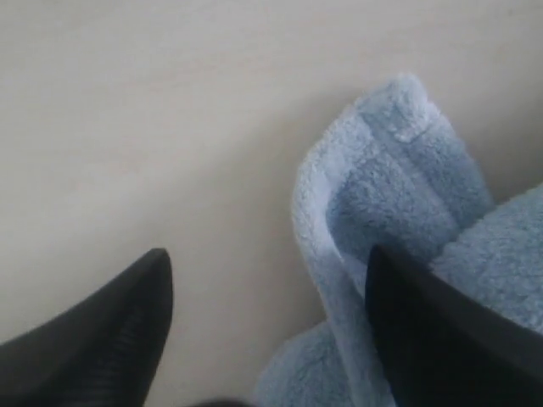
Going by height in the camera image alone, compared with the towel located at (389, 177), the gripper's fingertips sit lower.
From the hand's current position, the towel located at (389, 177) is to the right.
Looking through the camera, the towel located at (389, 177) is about 0.136 m away.
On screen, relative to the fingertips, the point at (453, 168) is higher.
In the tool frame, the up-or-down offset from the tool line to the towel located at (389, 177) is 0.026 m up.
